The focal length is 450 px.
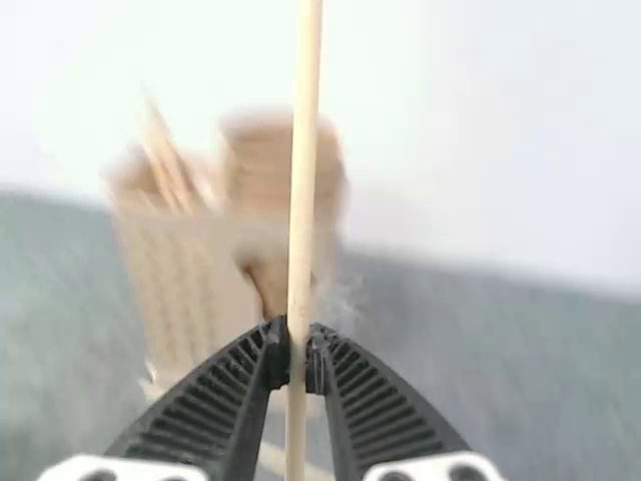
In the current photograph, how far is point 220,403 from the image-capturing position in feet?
0.301

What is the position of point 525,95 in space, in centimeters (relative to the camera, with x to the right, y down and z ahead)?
(18.4, -13.8, 42.9)

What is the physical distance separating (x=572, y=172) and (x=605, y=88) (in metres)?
0.082

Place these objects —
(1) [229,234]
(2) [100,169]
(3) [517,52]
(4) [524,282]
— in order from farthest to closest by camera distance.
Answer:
(2) [100,169]
(4) [524,282]
(3) [517,52]
(1) [229,234]

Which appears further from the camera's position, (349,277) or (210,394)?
(349,277)

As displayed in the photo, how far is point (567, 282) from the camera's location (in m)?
0.477

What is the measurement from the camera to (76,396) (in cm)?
34.6

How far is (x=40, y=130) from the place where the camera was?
573 mm

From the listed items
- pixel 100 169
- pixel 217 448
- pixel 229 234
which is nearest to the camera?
pixel 217 448

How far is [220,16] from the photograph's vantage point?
452 millimetres

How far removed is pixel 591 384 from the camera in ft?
1.212

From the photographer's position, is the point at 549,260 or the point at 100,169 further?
the point at 100,169

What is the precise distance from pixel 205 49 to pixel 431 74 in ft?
0.767

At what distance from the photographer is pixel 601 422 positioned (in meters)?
0.341

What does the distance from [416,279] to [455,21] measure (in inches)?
9.67

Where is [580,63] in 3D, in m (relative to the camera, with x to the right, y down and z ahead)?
(0.224, -0.160, 0.406)

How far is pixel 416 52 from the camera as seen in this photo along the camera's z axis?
43.0 cm

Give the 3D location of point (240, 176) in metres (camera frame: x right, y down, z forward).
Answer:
(-0.059, -0.042, 0.296)

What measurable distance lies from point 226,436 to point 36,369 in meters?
0.363

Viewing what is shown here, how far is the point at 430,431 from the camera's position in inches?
3.31

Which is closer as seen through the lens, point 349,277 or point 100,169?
point 349,277

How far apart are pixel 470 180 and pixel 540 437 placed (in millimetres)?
257

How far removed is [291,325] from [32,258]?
0.484 m
